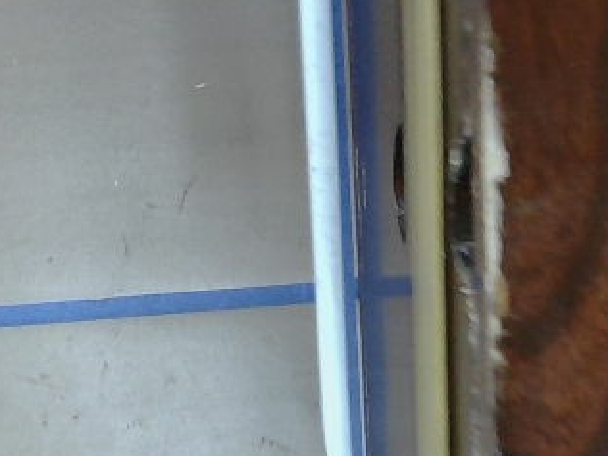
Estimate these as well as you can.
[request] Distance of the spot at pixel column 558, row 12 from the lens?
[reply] Approximately 0.210 metres
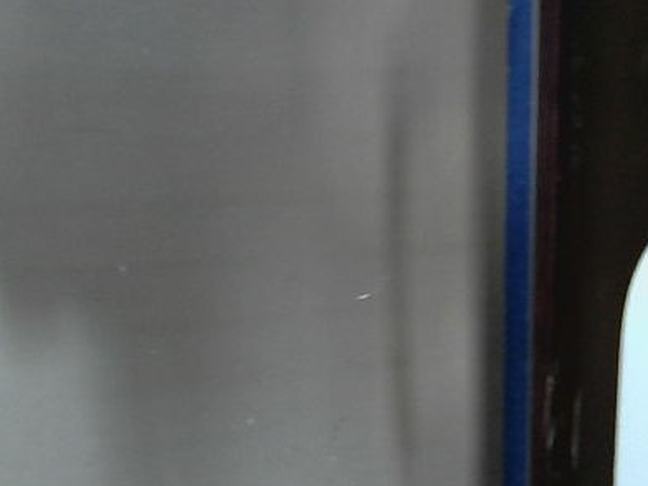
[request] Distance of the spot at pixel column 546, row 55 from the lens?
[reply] Approximately 0.264 metres
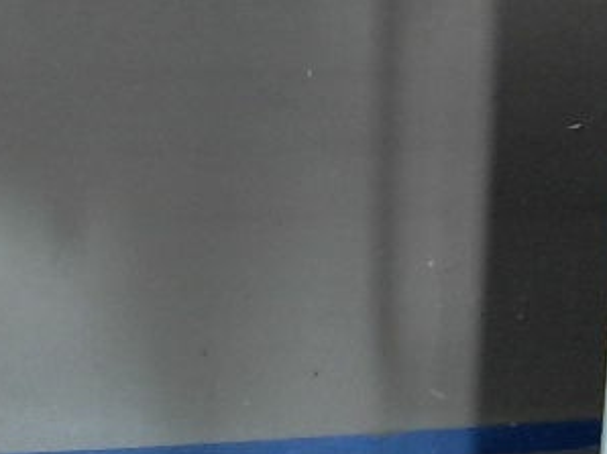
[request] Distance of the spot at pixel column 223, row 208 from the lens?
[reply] Approximately 0.268 metres
